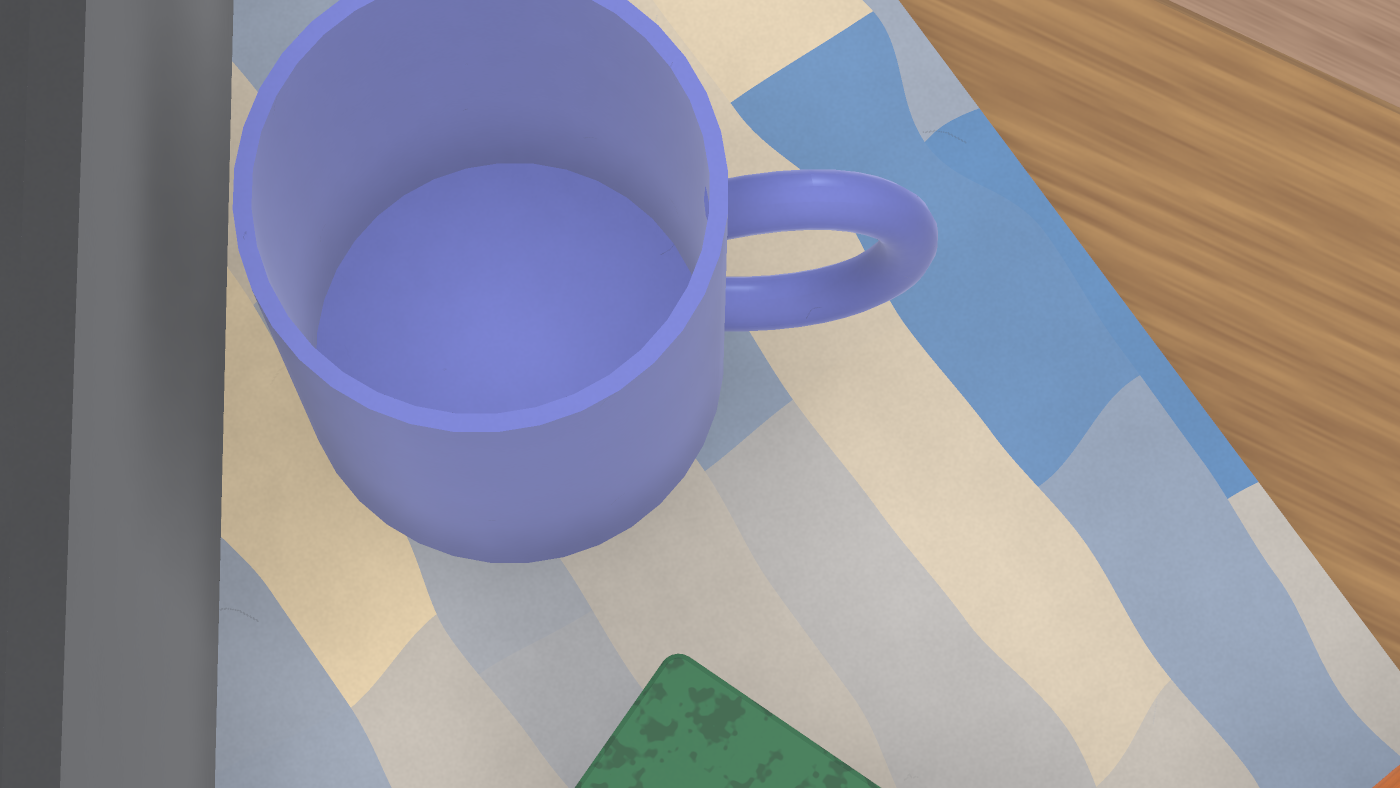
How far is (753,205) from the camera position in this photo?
625 millimetres

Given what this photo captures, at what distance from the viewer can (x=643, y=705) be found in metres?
0.667

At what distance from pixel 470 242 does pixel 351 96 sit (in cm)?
7.2

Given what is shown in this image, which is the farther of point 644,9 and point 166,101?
point 644,9

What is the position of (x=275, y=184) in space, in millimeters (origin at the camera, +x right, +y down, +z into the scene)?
(-71, -35, 636)

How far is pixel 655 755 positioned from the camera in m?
0.665

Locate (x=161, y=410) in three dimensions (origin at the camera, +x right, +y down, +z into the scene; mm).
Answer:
(-89, 3, 631)

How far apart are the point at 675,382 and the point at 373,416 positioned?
0.055 meters

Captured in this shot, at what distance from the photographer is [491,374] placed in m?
0.712

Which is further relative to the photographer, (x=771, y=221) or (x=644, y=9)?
(x=644, y=9)

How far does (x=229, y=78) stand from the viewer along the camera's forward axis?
72.6cm

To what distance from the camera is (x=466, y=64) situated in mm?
663

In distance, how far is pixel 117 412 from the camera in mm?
583

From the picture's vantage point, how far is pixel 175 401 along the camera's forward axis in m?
0.648

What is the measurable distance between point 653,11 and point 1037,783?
164 millimetres

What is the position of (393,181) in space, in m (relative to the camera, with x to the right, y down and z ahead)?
(-0.057, -0.039, 0.708)

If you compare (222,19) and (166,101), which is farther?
(222,19)

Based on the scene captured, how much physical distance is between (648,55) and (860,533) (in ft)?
0.409

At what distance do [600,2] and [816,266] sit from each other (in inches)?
4.63

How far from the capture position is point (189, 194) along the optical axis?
668 millimetres

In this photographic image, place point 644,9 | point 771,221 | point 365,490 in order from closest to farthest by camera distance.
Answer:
point 771,221, point 365,490, point 644,9

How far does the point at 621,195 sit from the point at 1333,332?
13.7 centimetres

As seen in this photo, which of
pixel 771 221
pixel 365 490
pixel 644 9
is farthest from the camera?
pixel 644 9
